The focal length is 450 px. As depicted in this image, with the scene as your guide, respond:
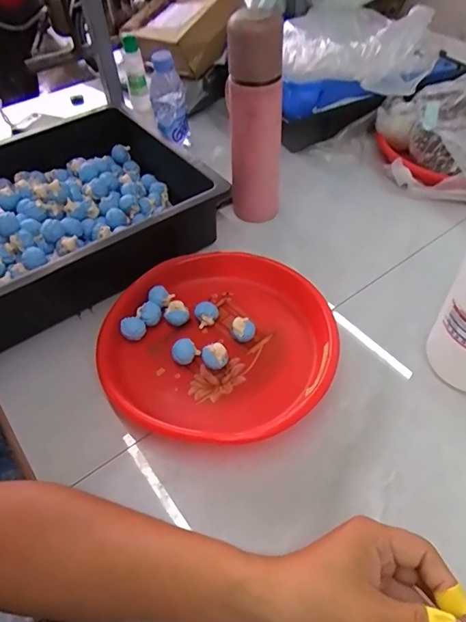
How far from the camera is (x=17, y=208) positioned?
577 mm

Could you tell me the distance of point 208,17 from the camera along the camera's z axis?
80.6 centimetres

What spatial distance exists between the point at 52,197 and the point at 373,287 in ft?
1.431

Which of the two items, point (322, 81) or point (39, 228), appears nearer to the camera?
point (39, 228)

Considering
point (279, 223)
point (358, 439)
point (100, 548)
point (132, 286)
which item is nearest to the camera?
point (100, 548)

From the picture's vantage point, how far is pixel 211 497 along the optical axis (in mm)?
417

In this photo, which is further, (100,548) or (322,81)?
(322,81)

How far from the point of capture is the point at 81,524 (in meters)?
0.337

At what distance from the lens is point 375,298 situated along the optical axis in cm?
55.9

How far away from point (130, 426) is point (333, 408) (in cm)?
20.7

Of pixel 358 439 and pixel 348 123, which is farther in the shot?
pixel 348 123

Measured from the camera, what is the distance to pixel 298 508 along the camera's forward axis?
409mm

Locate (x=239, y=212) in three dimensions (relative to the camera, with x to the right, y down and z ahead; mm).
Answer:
(9, -141, 647)

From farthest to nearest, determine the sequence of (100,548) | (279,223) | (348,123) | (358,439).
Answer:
1. (348,123)
2. (279,223)
3. (358,439)
4. (100,548)

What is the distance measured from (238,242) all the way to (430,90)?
39.2 cm

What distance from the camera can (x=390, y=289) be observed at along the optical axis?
22.36 inches

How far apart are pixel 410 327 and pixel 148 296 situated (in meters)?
0.307

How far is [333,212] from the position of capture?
2.281ft

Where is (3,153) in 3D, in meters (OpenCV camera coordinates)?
(-0.323, -0.222, 0.635)

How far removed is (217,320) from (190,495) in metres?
0.196

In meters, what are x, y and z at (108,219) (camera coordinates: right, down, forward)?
(-0.164, -0.122, 0.597)

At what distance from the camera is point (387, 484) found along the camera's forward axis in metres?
0.411

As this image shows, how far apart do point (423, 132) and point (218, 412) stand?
1.734ft
